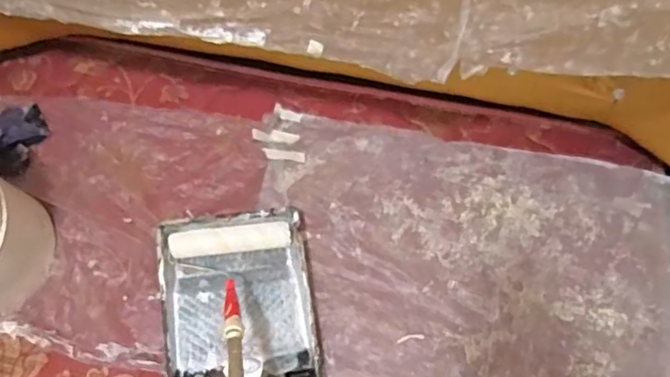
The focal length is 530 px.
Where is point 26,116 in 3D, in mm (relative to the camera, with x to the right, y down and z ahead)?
(-661, -152, 1147)

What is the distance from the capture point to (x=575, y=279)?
3.553ft

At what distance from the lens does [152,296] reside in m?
1.010

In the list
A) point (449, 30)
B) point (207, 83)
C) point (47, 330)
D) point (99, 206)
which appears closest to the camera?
point (449, 30)

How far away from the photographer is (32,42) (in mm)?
1164

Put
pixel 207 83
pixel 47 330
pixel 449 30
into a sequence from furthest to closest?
pixel 207 83, pixel 47 330, pixel 449 30

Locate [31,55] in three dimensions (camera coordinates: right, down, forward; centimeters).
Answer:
(-67.7, -29.2, 120.9)

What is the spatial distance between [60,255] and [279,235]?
43.1 cm

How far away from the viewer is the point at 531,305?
1.056 metres

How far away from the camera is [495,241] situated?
1.097 metres

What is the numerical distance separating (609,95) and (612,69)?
31.4 centimetres

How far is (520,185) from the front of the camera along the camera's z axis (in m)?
1.168

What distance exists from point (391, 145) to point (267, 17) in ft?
1.507

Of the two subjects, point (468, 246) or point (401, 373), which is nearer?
point (401, 373)

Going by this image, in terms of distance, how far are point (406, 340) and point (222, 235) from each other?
41.6 centimetres

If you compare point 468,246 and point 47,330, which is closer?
point 47,330

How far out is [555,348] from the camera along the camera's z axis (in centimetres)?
102.7

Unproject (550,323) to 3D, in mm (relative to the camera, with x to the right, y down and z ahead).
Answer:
(428, 269, 1043)

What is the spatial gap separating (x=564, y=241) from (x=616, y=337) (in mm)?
213

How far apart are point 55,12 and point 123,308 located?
1.741 ft

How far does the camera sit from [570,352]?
1021 millimetres

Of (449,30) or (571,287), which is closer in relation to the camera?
(449,30)

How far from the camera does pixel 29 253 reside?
1.000m
